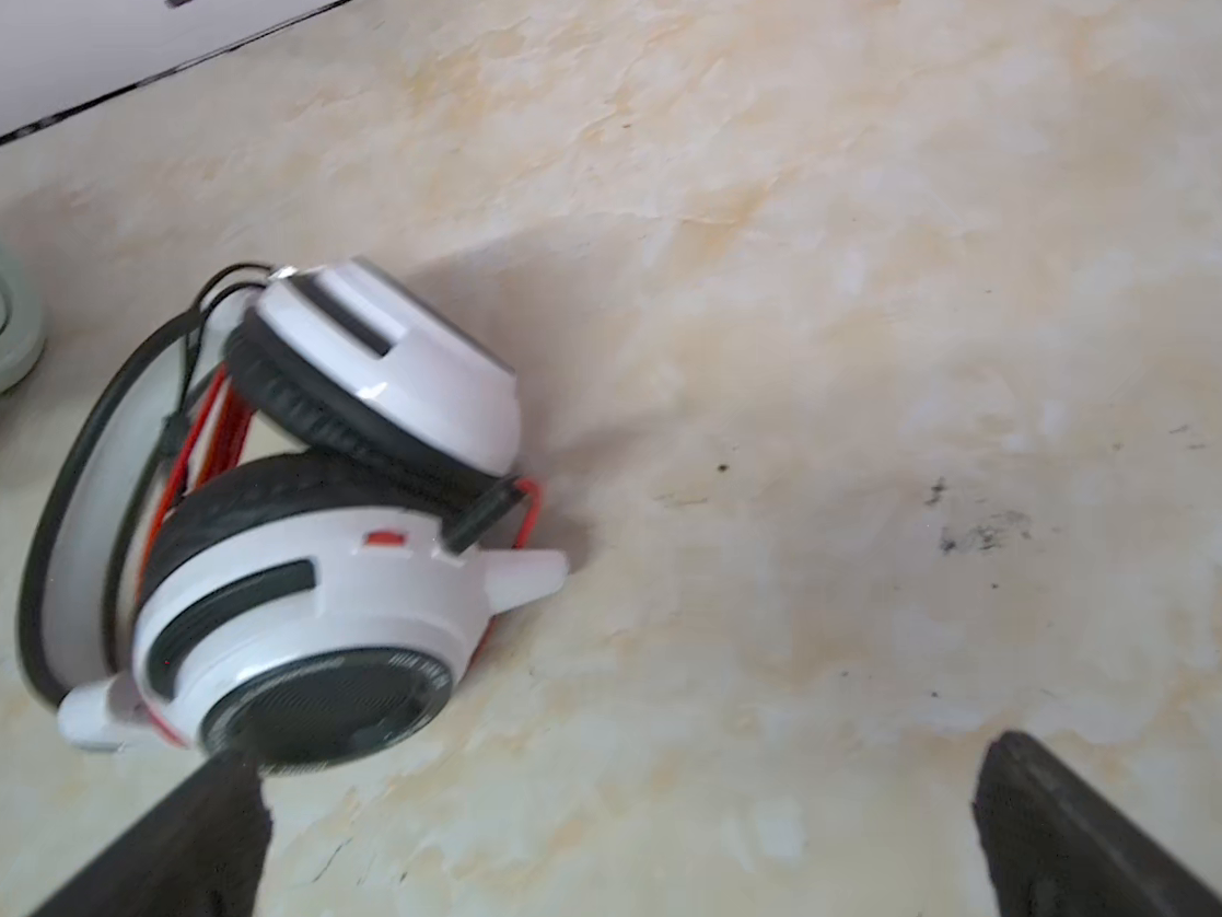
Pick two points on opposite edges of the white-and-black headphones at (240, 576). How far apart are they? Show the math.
Physical size ≈ 18.4 cm
Endpoints: (78, 743), (473, 340)
Size in the image = √((473 - 78)² + (743 - 340)²) = 564 px
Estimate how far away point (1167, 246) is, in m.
0.245
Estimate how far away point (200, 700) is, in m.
0.188
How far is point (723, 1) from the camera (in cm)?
37.8
